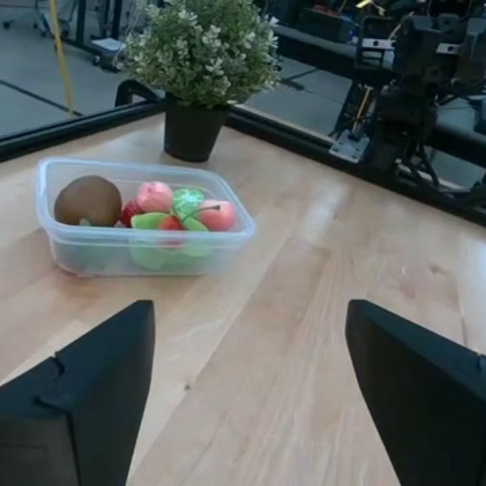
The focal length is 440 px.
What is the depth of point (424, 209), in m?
0.656
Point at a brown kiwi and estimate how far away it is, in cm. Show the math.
Position in the image: (91, 197)
Edges: (56, 201), (120, 201)
Span in the image = 120 - 56 = 64 px
True span ≈ 5.2 cm
Distance = focal length × true span / span in the image = 440 × 5.2 / 64 = 35.8 cm
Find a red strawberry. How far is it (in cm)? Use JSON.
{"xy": [132, 209], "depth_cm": 38.8}
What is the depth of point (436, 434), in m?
0.071
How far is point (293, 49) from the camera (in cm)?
105.2
